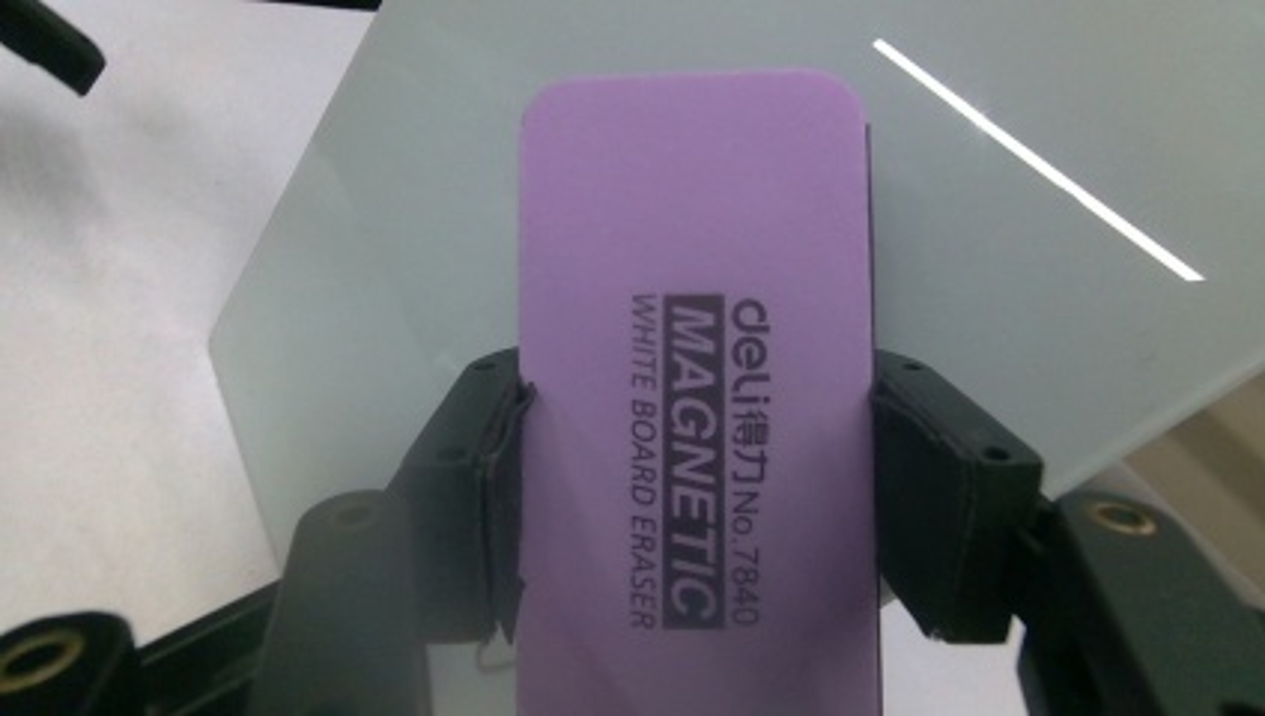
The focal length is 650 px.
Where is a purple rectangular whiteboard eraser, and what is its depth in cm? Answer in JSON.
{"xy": [699, 607], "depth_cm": 8.7}
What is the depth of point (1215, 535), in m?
1.14
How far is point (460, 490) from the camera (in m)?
0.07
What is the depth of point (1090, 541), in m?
0.06
